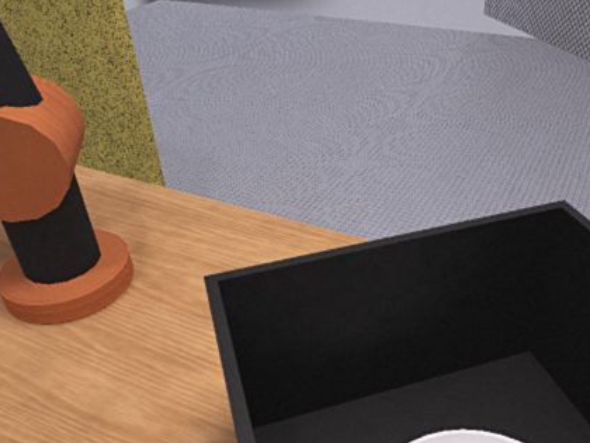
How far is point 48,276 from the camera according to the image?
0.646 m

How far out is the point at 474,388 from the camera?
1.705ft

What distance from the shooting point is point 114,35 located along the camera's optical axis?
1.625 m

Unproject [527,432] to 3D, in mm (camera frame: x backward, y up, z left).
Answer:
(-476, -180, -199)

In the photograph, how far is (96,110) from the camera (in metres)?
1.823

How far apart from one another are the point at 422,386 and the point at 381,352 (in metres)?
0.066

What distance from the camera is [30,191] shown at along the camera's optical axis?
573 mm

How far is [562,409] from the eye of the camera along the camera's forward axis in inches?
19.33

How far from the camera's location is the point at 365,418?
50.4cm

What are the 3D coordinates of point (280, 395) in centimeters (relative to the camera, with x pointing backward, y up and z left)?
(-49.4, -14.9, 1.2)

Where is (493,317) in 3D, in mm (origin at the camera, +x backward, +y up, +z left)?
(-511, -87, -181)

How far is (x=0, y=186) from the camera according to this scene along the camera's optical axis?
56.6 cm

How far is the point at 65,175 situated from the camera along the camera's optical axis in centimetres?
56.9
